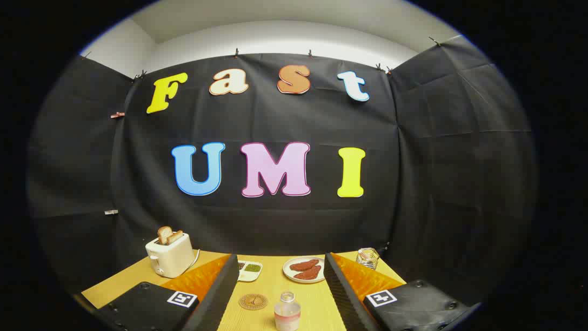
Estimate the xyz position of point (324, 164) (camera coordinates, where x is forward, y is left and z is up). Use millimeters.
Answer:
(899, -156, 7)

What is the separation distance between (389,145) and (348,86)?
49.2cm

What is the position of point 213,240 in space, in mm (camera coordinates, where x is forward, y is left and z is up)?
(785, 427, -445)

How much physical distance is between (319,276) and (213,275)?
0.604 metres

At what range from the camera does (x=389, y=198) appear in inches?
36.54

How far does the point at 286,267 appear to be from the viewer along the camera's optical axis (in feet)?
1.962

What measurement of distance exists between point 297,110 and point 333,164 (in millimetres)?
382

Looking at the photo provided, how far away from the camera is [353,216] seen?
0.884m

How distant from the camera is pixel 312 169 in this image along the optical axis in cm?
88.7

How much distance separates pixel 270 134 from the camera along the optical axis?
2.919 ft

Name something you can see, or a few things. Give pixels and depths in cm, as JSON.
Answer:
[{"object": "bottle", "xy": [287, 312], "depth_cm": 23.2}]

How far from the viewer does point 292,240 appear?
830 mm

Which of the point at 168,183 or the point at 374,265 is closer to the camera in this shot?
the point at 374,265

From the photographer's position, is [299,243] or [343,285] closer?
[343,285]

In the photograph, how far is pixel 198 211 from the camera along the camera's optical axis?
0.797 m

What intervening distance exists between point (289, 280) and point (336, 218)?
458 mm

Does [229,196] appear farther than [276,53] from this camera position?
No

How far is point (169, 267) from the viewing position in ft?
1.367
